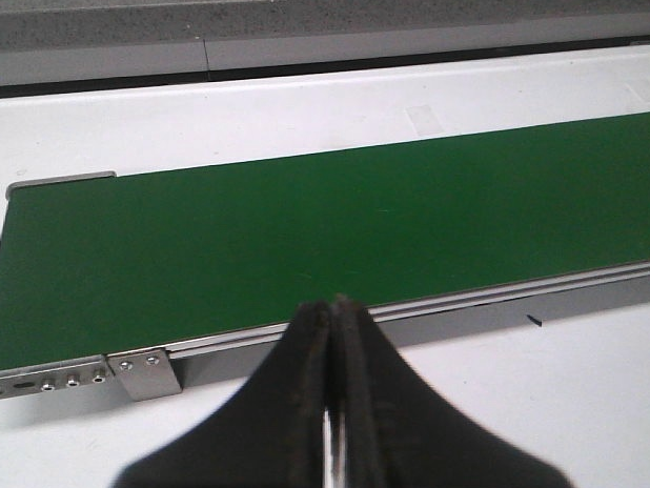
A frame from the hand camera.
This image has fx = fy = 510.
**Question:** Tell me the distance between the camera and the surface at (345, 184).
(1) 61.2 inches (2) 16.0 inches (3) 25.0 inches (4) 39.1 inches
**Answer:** 2

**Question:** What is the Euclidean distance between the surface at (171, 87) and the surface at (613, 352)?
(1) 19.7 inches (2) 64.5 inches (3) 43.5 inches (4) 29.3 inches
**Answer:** 1

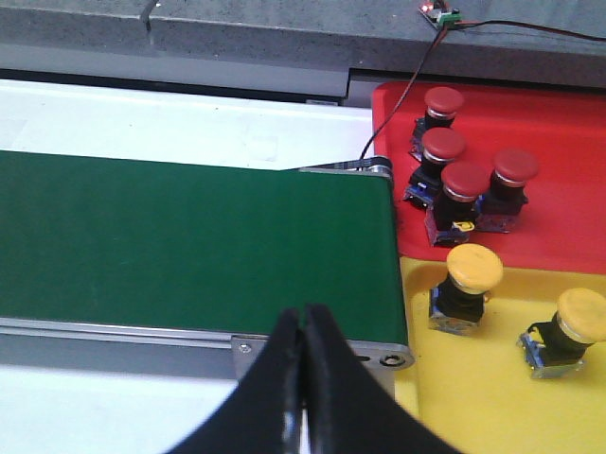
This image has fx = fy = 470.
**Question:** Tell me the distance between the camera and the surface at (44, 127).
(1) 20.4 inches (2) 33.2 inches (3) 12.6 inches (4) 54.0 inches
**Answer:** 1

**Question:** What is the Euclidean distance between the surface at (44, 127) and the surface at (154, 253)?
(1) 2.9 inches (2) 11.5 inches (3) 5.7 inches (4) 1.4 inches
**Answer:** 2

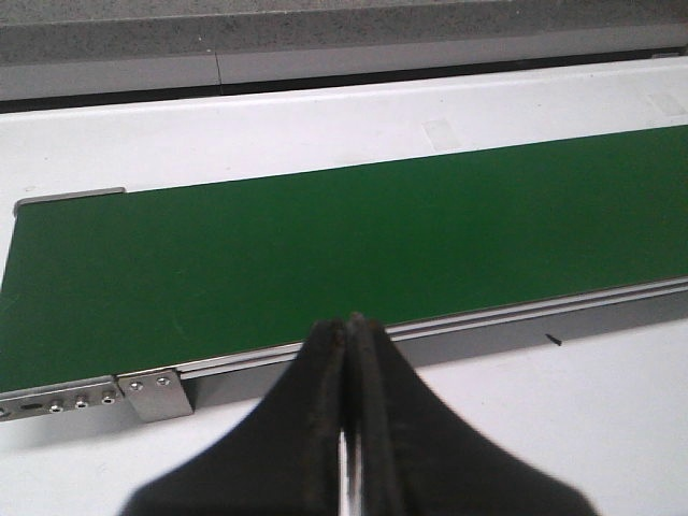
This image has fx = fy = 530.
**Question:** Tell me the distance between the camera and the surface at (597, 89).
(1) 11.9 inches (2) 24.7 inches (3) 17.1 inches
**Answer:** 2

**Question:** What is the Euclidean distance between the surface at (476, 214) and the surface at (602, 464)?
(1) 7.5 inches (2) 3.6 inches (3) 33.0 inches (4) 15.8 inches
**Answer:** 1

